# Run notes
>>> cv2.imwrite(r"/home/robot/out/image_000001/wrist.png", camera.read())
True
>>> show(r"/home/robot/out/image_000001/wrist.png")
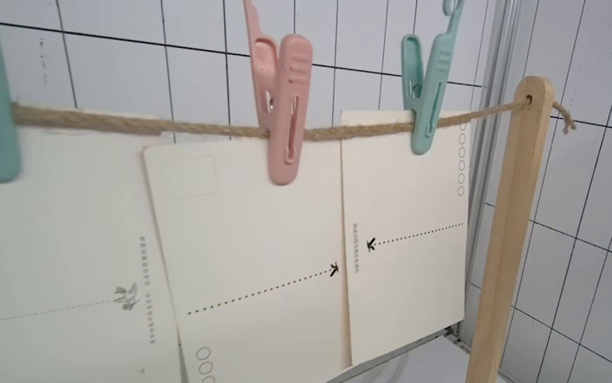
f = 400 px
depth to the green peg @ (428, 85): 23 centimetres.
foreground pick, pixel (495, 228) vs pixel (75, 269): Pixel (75, 269).
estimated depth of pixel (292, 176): 20 centimetres.
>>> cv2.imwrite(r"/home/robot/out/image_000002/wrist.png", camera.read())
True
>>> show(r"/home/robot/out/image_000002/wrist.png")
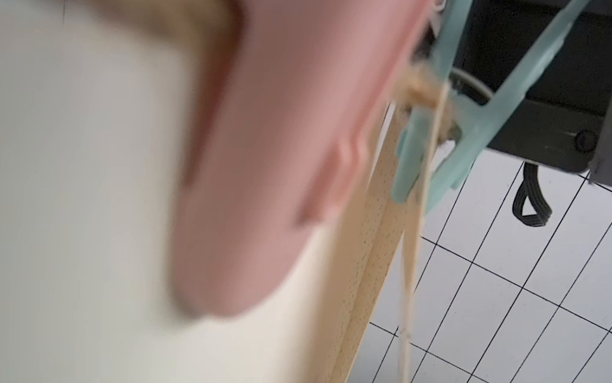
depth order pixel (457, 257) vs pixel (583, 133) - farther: Pixel (457, 257).
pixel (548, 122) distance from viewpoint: 13 centimetres.
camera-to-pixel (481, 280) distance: 52 centimetres.
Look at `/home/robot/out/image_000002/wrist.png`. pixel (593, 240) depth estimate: 46 centimetres.
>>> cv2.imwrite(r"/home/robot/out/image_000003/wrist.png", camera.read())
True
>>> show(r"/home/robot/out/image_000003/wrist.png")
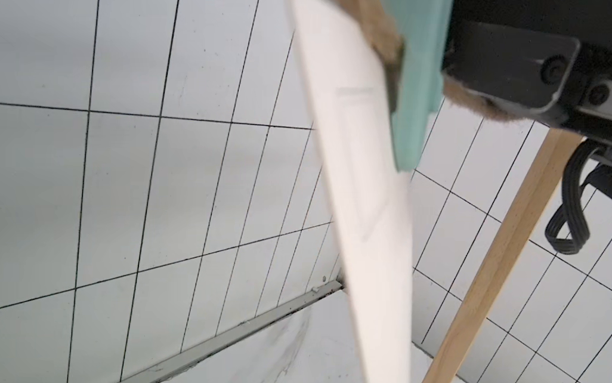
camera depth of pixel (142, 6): 36 centimetres.
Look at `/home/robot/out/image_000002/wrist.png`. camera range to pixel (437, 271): 55 centimetres.
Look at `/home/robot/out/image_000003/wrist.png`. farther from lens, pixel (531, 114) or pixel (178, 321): Pixel (178, 321).
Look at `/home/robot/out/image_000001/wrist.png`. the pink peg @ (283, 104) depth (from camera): 19 centimetres.
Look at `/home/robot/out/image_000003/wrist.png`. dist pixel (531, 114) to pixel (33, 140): 35 centimetres.
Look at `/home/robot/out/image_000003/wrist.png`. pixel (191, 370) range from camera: 52 centimetres.
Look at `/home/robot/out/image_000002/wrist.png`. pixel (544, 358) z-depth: 51 centimetres.
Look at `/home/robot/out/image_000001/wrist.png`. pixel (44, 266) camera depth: 16 centimetres.
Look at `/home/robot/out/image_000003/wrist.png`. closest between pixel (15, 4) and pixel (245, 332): Pixel (15, 4).
